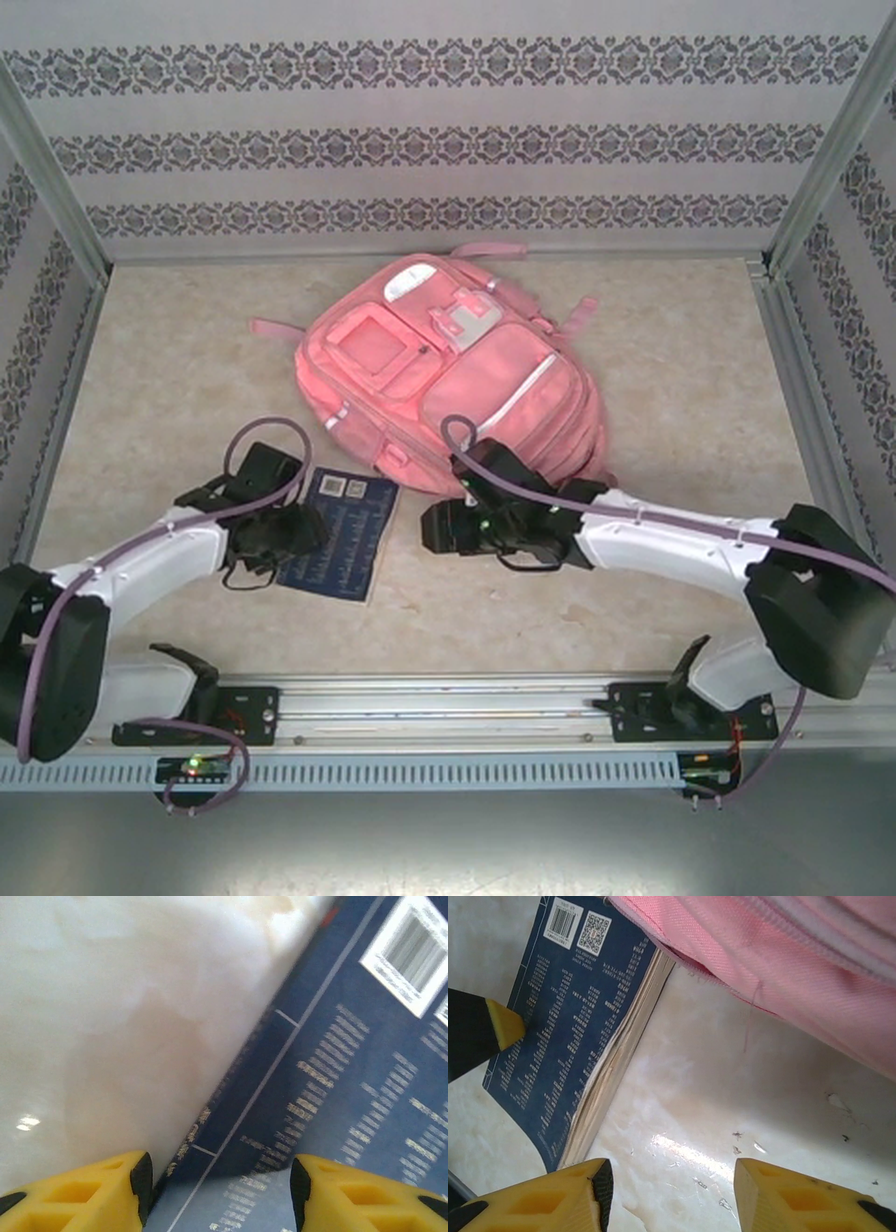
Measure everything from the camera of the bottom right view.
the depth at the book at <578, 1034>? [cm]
20.3 cm

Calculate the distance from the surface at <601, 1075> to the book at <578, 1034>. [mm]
35 mm

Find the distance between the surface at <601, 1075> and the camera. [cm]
19.6 cm

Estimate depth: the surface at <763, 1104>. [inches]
5.7 in

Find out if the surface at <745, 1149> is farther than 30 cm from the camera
no

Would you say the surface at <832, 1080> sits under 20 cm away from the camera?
yes

